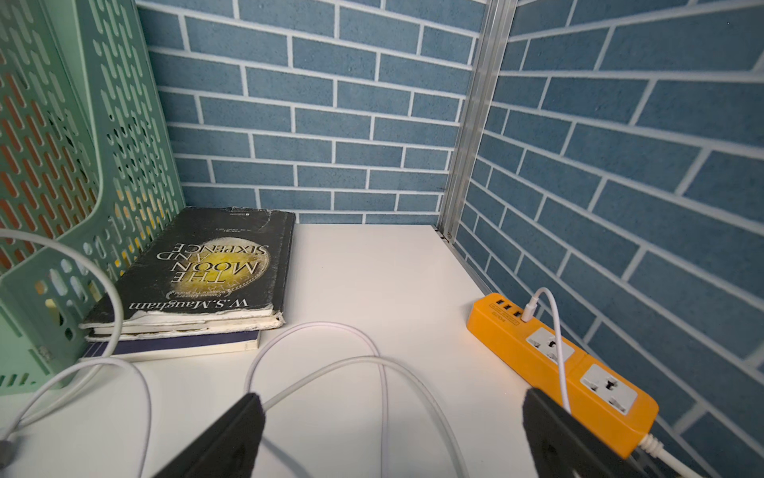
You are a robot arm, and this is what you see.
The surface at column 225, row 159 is 9.1 centimetres above the tabletop.
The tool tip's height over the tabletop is 12.6 centimetres.
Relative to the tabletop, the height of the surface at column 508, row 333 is 3.3 centimetres.
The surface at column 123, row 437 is 0.0 centimetres above the tabletop.
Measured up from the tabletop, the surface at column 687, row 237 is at 15.2 centimetres.
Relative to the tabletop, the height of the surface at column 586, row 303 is 5.2 centimetres.
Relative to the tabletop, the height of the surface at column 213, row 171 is 7.2 centimetres.
